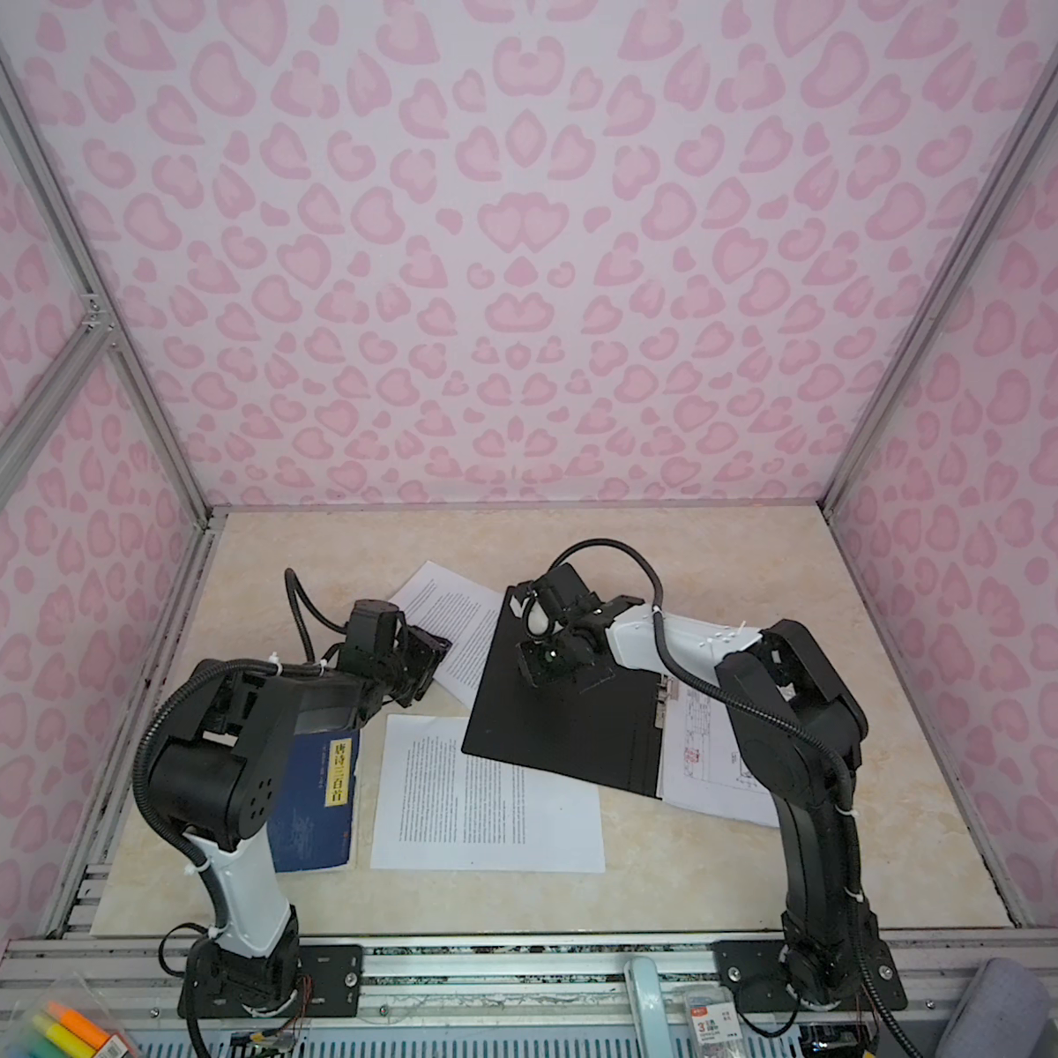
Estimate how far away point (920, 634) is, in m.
1.038
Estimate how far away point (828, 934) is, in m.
0.628
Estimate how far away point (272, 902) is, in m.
0.638
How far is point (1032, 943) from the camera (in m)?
0.784
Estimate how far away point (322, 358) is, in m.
1.036
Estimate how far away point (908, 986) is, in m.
0.739
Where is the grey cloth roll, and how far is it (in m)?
(1003, 1011), 0.695 m
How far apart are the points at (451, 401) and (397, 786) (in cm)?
61.0
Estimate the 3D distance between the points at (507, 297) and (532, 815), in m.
0.731
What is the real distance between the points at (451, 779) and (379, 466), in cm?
57.3
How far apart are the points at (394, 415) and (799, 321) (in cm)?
64.6
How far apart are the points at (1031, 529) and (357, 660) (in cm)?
86.0
